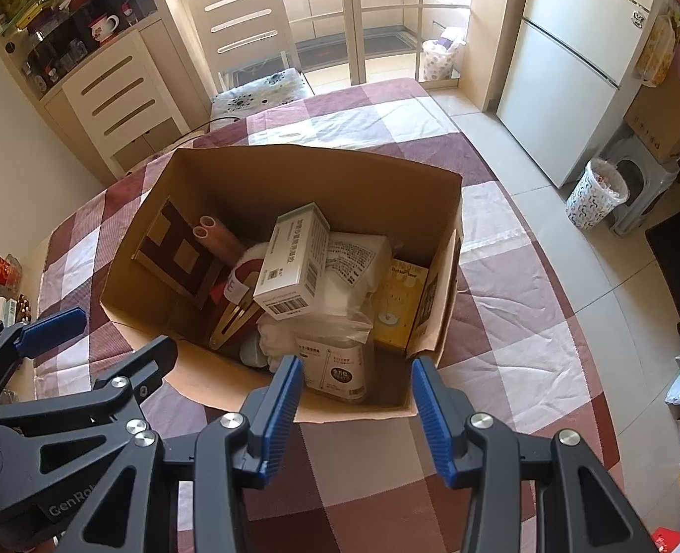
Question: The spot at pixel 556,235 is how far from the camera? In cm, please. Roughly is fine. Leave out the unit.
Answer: 109

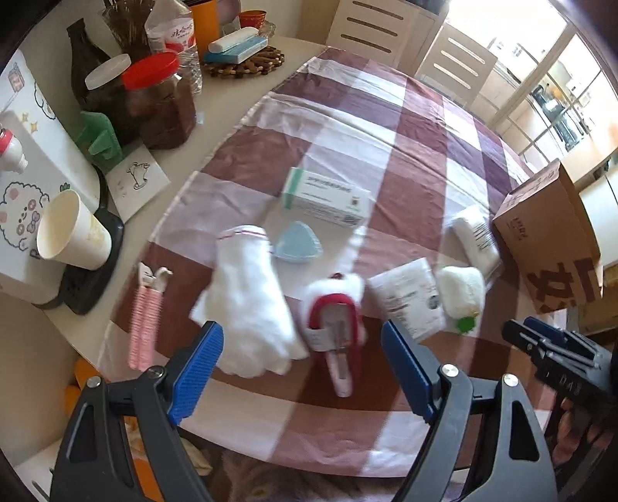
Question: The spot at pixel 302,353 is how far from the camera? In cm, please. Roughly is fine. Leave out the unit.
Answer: 20

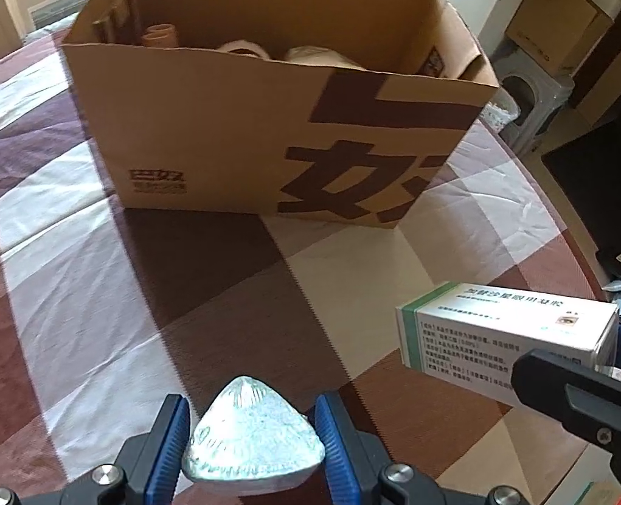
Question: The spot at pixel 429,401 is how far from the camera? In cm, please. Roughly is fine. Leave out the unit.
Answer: 26

